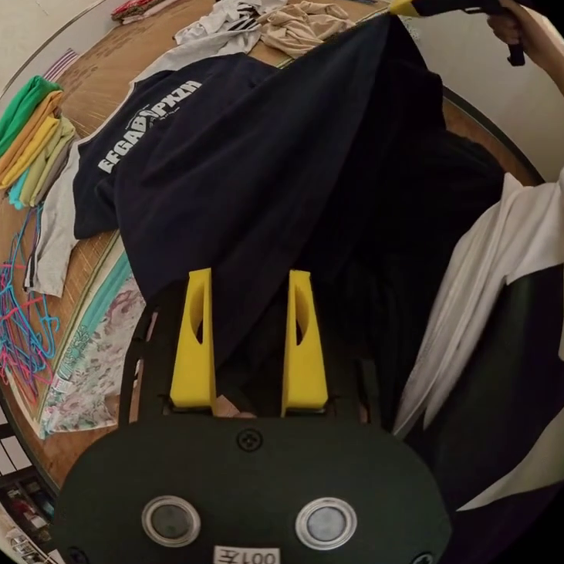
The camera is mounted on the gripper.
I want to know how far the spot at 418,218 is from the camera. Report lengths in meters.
0.16
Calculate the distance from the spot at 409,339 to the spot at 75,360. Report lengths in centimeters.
55
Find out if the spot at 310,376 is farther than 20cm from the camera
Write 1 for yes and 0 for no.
0
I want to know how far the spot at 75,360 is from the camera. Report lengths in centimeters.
30
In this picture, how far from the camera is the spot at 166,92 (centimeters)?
32
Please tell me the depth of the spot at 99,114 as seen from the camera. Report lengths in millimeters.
357
